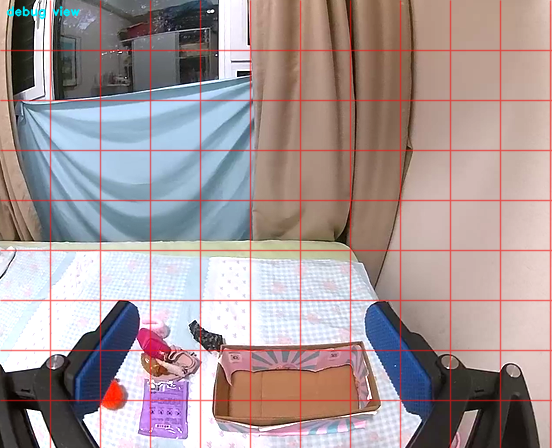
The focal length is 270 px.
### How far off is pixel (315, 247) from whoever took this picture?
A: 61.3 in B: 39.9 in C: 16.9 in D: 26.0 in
B

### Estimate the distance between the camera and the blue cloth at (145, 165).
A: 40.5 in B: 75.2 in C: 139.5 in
A

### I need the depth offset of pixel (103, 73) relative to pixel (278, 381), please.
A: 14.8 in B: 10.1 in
A

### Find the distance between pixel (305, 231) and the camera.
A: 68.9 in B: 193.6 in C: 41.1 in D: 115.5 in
C

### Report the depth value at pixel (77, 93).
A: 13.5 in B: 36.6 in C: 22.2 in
B

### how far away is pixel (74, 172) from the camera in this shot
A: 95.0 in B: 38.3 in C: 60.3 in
B

